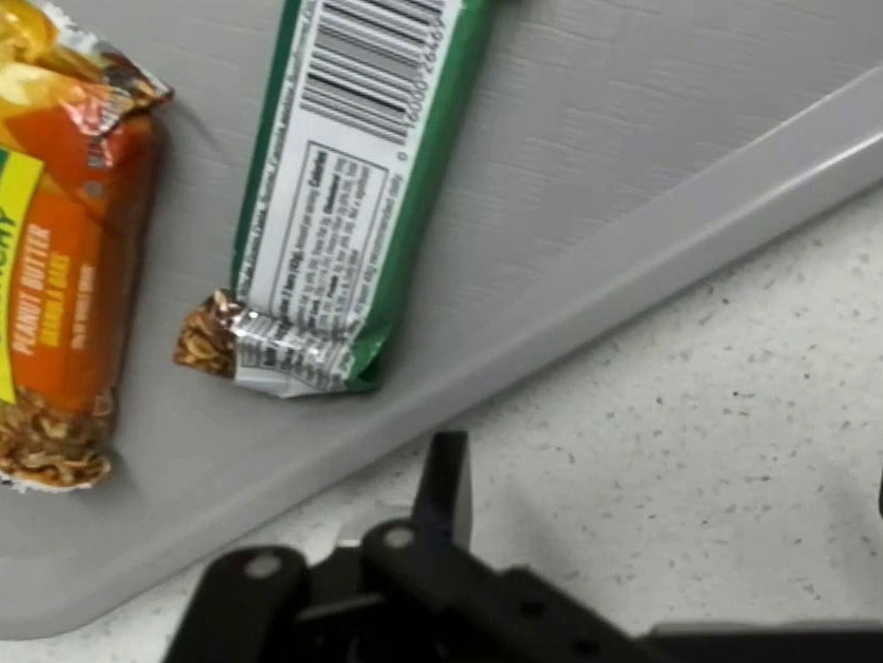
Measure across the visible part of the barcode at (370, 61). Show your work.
Actual size ≈ 2.5 cm
Edges: (313, 49), (424, 73)
Apparent size = √((424 − 313)² + (73 − 49)²) = 114 px
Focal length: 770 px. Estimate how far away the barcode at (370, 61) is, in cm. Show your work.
Distance = focal length × actual size ÷ apparent size = 770 × 2.5 ÷ 114 = 16.9 cm
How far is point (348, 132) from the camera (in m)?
0.174
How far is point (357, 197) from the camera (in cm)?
18.0
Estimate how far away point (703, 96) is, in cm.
18.6
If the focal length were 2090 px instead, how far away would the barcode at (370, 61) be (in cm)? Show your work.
Distance = focal length × actual size ÷ apparent size = 2090 × 2.5 ÷ 114 = 45.8 cm
